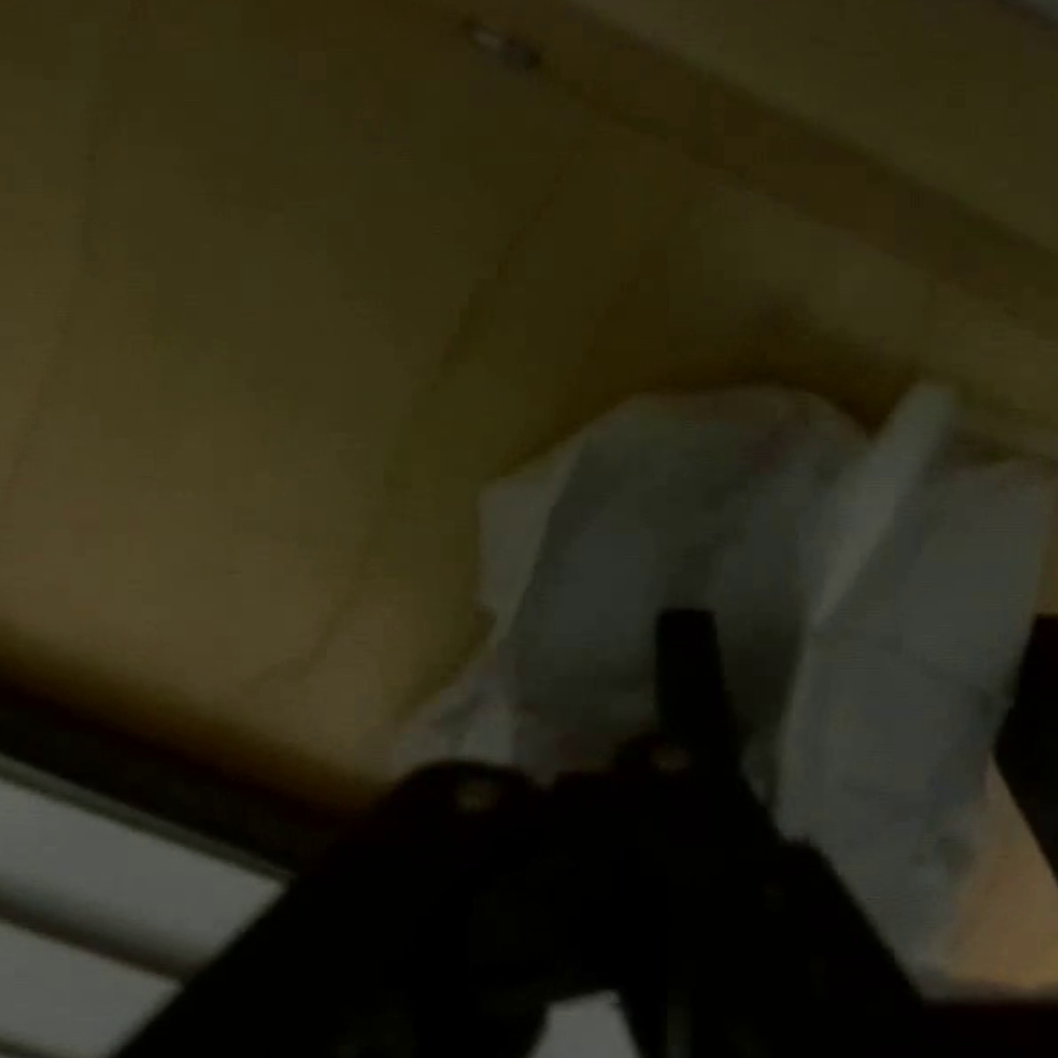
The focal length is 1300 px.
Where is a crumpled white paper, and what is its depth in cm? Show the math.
Location: (702, 503)
Endpoints: (482, 530), (1006, 703)
Size in pixels = sqrt((1006 - 482)**2 + (703 - 530)**2) = 552 px
Physical size ~ 7.0 cm
Distance from the camera = focal length * physical size / size in pixels = 1300 * 7.0 / 552 = 16.5 cm
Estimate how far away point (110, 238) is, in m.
0.153
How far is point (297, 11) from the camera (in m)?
0.147
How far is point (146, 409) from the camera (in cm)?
16.0
